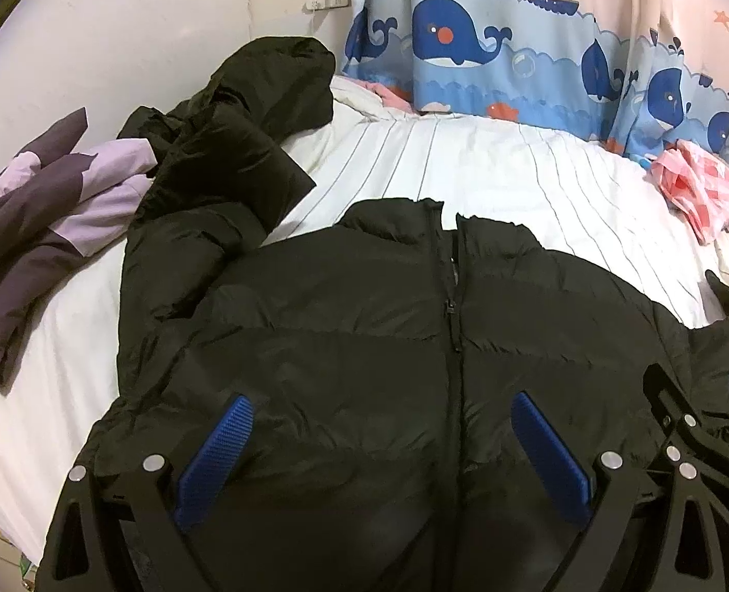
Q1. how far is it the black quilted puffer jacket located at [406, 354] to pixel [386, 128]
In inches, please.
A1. 26 inches

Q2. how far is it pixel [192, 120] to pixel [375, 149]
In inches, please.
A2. 18 inches

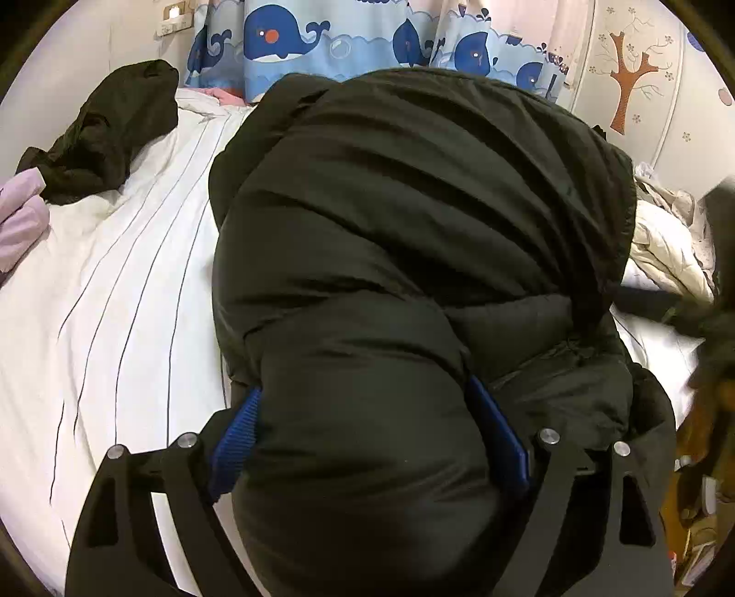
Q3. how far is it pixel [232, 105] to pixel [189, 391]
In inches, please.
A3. 37 inches

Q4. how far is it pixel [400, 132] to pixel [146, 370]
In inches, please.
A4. 10 inches

